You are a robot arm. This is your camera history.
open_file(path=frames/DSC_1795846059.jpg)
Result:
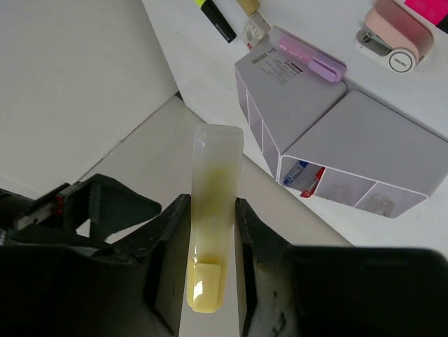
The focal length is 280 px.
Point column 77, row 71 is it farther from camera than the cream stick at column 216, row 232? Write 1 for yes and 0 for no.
1
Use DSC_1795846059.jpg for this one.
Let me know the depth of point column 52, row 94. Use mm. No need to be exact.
695 mm
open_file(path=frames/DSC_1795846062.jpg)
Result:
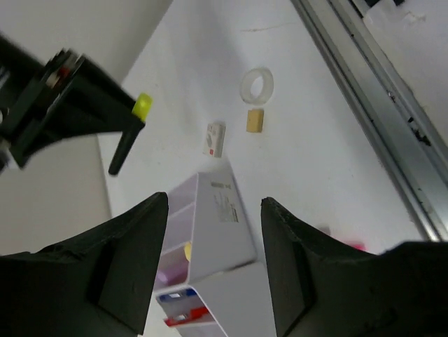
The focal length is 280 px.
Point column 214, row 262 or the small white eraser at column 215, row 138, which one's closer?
point column 214, row 262
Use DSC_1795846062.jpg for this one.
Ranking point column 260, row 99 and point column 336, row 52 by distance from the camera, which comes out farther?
point column 260, row 99
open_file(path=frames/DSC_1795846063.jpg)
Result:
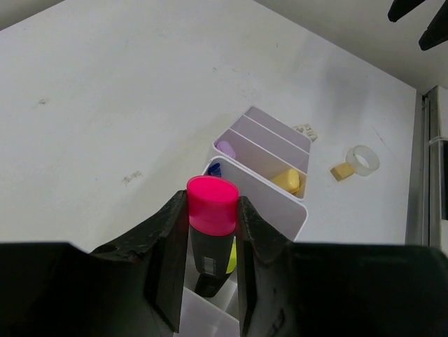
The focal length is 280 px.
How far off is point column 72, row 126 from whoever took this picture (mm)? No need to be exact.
367 mm
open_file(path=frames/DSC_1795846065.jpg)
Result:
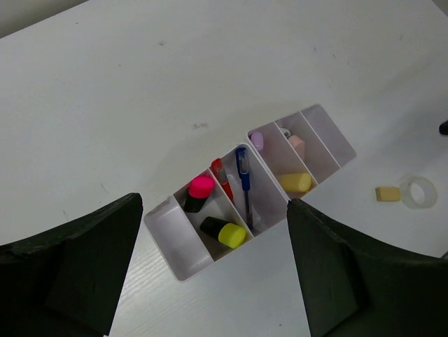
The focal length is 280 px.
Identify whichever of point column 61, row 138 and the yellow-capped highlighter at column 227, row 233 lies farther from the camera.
point column 61, row 138
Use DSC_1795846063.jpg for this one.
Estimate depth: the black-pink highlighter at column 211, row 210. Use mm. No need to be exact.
134 mm
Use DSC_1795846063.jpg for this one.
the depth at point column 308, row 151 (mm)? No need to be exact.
341 mm
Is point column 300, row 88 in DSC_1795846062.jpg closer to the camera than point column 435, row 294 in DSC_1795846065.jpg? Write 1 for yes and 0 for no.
0
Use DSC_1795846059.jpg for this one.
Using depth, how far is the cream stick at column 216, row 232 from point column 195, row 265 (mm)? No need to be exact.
24 mm
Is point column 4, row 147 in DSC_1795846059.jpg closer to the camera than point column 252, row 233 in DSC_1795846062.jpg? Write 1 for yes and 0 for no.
0
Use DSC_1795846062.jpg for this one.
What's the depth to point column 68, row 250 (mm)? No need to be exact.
72 mm
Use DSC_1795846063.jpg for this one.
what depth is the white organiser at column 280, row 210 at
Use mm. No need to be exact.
249 mm
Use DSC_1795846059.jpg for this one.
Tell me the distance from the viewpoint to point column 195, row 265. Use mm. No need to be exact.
152 mm
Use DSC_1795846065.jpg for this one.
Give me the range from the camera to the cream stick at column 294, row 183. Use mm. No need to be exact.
323 mm
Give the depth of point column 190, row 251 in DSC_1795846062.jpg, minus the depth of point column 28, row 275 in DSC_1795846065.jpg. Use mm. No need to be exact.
283 mm
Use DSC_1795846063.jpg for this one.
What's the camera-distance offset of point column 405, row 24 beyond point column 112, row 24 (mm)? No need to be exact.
120 mm
